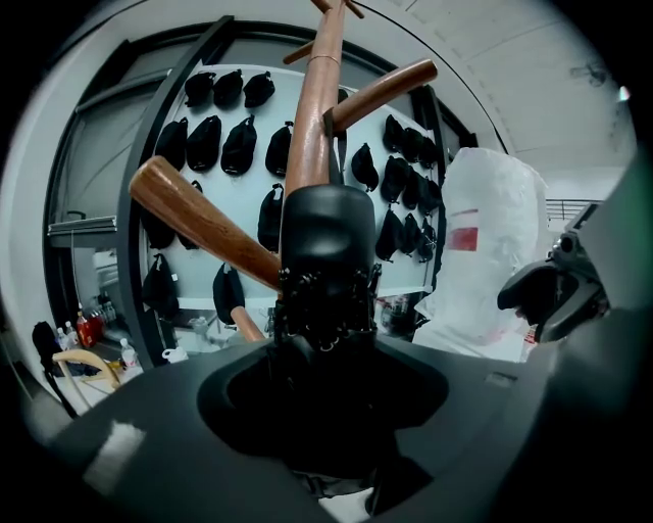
- sensor-to-wooden peg at [199, 215] distance: 0.047 metres.
- closer: the coat stand at [315, 122] or the point at [406, 305]: The coat stand at [315, 122].
- closest to lens, the point at [265, 253] or the point at [209, 215]: The point at [209, 215].
- the point at [241, 266] z-depth: 0.069 metres.
- farther of the point at [383, 211] and the point at [398, 308]: The point at [398, 308].
- range the wooden peg at [199, 215] to the coat stand at [315, 122]: 0.108 metres.
- distance between the point at [241, 266] and the point at [265, 253]: 0.017 metres.
- line length the point at [406, 305] to the point at [209, 215]: 1.343 metres.
